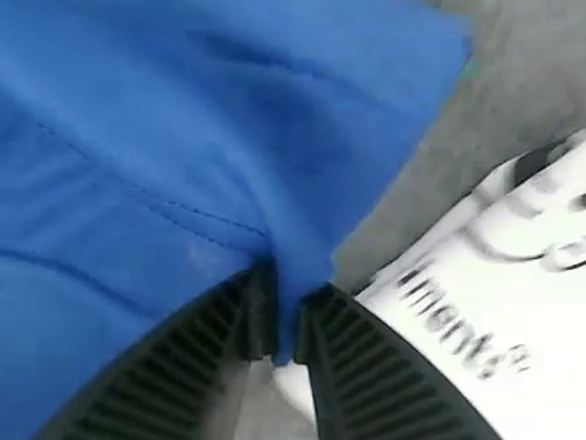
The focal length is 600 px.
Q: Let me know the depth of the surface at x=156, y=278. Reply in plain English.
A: The distance from the camera to the surface at x=156, y=278 is 23.5 centimeters.
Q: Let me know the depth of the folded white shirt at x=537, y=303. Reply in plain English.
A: The distance from the camera to the folded white shirt at x=537, y=303 is 27.4 centimeters.
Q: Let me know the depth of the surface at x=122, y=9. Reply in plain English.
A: The distance from the camera to the surface at x=122, y=9 is 20.7 centimeters.
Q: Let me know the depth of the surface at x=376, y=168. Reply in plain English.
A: The distance from the camera to the surface at x=376, y=168 is 22.9 centimeters.
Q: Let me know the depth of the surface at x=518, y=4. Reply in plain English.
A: The distance from the camera to the surface at x=518, y=4 is 24.6 centimeters.
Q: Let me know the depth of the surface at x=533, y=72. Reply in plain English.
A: The distance from the camera to the surface at x=533, y=72 is 25.6 centimeters.
